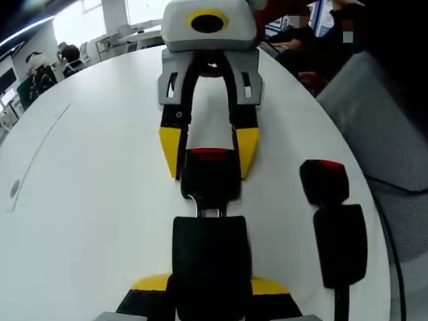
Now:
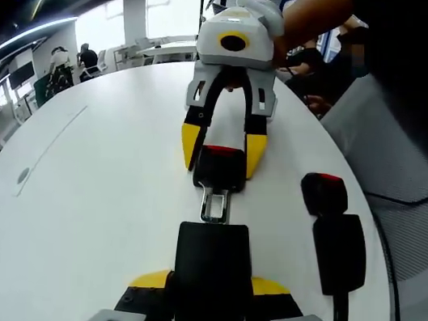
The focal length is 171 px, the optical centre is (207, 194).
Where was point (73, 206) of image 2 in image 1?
[66, 215]
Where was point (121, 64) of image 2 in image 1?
[104, 53]
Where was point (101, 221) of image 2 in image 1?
[95, 228]
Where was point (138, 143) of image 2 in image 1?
[125, 139]
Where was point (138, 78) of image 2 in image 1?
[122, 67]
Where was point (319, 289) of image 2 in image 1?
[321, 282]
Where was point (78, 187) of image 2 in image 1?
[69, 194]
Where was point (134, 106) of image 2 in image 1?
[118, 98]
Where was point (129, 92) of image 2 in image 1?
[113, 83]
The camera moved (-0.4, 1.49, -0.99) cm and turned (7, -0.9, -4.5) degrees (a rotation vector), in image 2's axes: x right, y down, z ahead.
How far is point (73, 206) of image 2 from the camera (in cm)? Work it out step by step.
Same point in image 1: (66, 215)
Lens distortion: too large to triangulate
Depth ≈ 15.5 cm
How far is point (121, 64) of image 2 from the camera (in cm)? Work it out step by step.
Same point in image 1: (104, 53)
Lens distortion: too large to triangulate
Depth ≈ 313.3 cm
